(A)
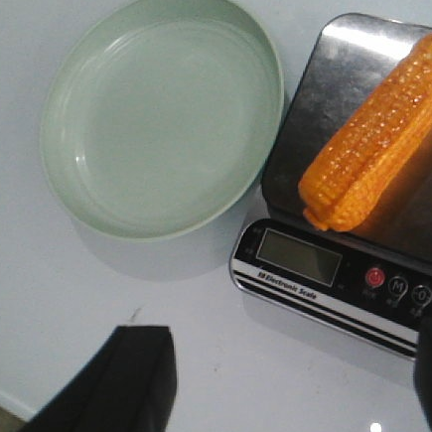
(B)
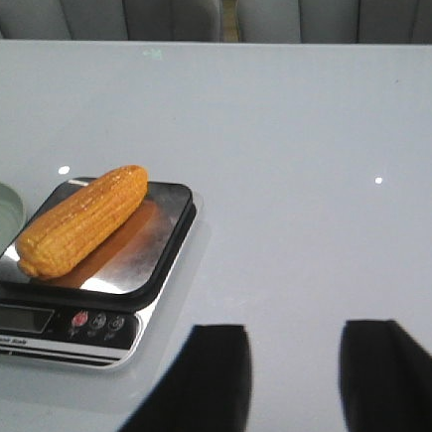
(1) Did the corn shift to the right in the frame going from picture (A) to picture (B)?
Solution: no
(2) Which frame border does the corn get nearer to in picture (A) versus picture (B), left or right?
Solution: right
